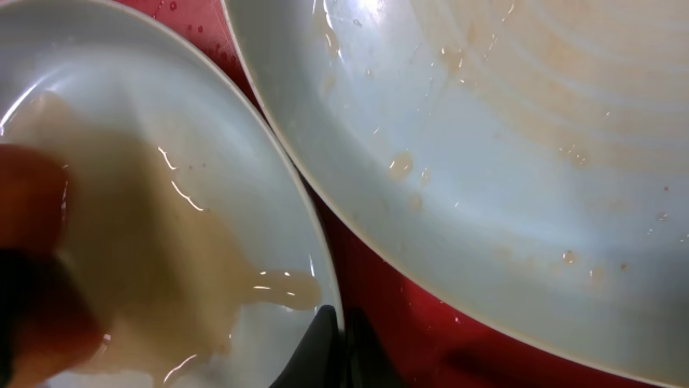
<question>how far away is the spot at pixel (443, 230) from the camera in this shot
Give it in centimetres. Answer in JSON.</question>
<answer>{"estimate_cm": 8.4}</answer>
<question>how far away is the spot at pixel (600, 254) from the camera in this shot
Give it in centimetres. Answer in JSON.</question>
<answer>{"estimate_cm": 7.6}</answer>
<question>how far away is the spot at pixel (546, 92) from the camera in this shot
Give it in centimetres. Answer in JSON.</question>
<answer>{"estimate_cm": 7.5}</answer>
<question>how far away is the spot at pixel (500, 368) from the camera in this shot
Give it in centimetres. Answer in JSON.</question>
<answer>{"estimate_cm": 9.0}</answer>
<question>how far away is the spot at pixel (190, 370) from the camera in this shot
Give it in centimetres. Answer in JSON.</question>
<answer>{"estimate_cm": 12.1}</answer>
